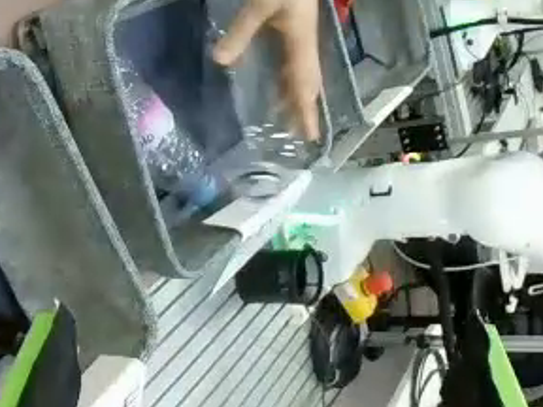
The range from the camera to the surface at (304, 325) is 1183 mm.
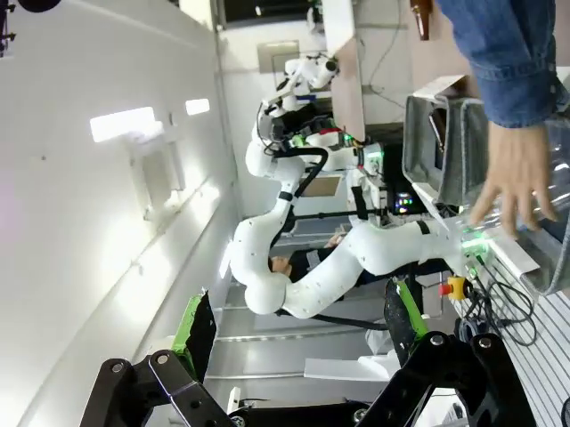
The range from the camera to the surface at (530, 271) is 310 mm.
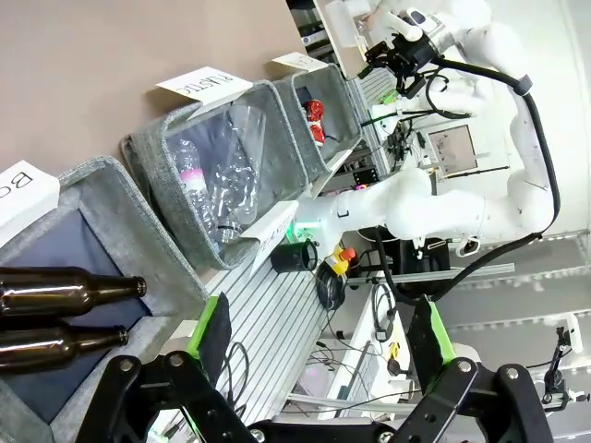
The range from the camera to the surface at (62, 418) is 272 mm.
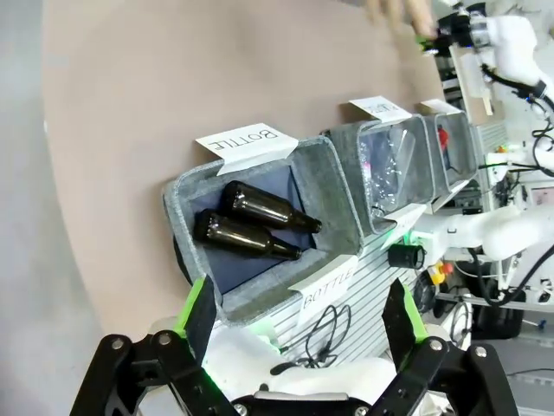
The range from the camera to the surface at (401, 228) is 706 mm.
